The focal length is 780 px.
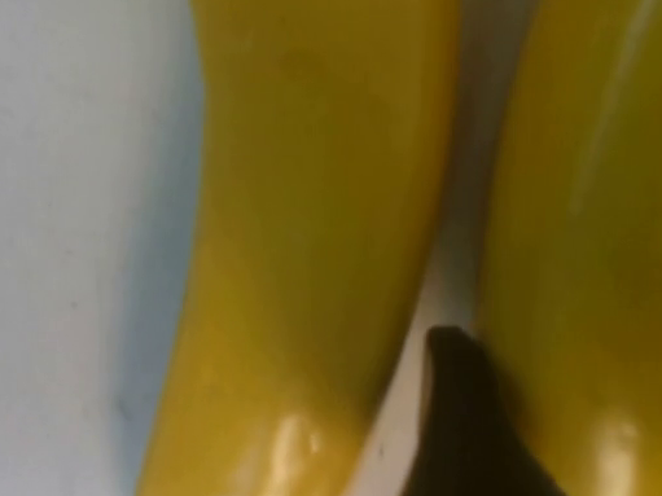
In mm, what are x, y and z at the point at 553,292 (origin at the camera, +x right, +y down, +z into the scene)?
(28, 6, 101)

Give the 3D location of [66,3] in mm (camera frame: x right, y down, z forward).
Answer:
(-46, -42, 135)

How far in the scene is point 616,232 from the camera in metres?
0.10

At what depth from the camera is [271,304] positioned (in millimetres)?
119

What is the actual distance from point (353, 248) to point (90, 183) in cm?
5.5

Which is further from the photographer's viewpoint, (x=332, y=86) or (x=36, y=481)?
(x=36, y=481)

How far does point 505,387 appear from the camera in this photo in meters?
0.11

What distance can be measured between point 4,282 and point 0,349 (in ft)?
0.04

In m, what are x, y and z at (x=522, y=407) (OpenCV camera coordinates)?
(0.026, 0.021, 0.107)

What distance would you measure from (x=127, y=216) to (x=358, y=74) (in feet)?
0.18

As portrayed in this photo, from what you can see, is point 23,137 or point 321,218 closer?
point 321,218

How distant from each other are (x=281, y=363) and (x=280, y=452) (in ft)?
0.05

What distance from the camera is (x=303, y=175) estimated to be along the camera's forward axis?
114 millimetres

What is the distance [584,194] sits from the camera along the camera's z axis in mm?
97

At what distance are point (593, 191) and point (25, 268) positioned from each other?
10.4cm

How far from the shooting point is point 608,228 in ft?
0.32

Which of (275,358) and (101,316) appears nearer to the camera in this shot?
(275,358)

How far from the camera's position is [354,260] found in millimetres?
117

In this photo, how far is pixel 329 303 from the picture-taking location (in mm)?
118

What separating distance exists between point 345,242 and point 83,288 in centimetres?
5.9

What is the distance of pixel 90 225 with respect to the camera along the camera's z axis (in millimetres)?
145
